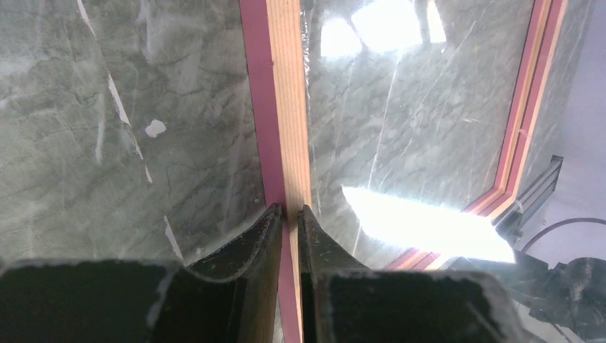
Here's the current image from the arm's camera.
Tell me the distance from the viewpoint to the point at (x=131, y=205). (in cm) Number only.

12.0

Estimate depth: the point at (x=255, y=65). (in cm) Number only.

12.9

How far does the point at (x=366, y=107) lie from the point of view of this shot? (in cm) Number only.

18.8

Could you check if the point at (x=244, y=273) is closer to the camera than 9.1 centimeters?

Yep

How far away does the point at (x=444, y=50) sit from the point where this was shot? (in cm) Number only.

22.3

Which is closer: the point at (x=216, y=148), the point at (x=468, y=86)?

point at (x=216, y=148)

